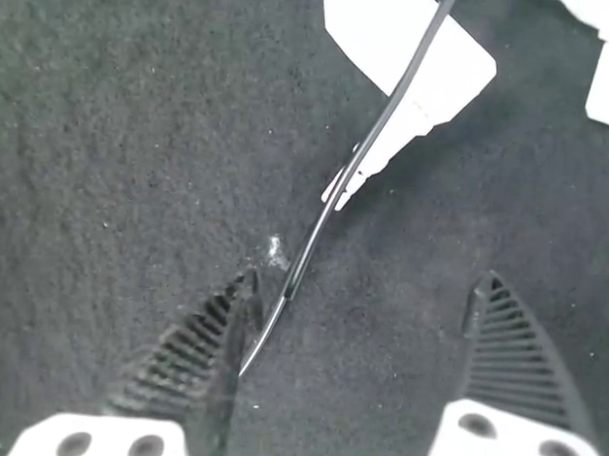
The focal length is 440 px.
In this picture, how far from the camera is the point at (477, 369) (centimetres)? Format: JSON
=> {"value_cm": 9.1}
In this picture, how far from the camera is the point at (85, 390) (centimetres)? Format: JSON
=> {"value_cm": 16.4}
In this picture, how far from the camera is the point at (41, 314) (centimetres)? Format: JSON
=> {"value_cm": 15.9}
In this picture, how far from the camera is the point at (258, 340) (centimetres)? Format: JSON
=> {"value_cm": 15.9}
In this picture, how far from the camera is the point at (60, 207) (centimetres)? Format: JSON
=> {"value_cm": 15.3}
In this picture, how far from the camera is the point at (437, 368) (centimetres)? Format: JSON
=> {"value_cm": 16.1}
